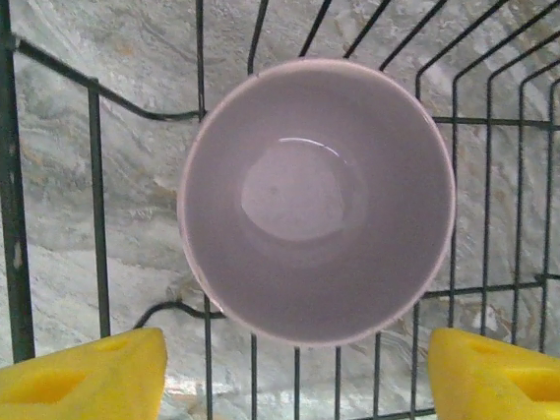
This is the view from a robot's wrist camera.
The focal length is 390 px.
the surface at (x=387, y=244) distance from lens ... 19.3 centimetres.
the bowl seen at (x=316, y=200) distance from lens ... 24.3 centimetres.
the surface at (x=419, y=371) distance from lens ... 27.3 centimetres.
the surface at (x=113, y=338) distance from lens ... 8.4 centimetres.
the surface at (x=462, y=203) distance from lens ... 26.6 centimetres.
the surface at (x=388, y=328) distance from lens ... 26.4 centimetres.
